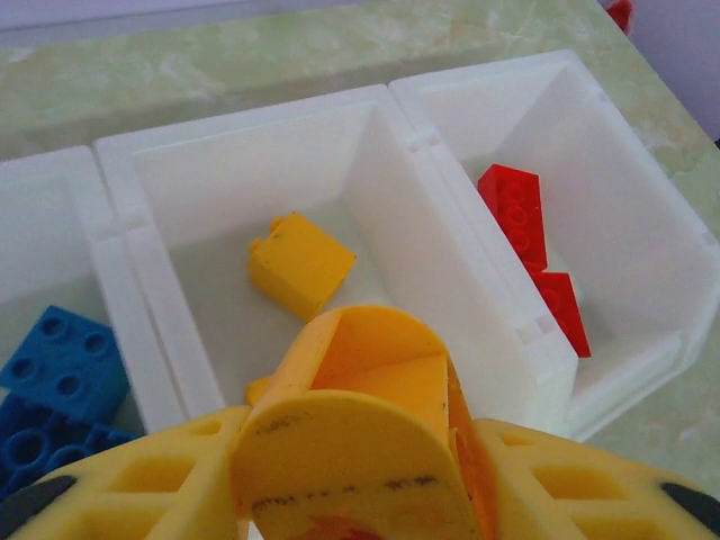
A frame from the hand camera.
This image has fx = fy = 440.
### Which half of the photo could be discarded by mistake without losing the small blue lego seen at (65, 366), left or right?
Right

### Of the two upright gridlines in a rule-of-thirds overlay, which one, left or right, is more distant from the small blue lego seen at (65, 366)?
Right

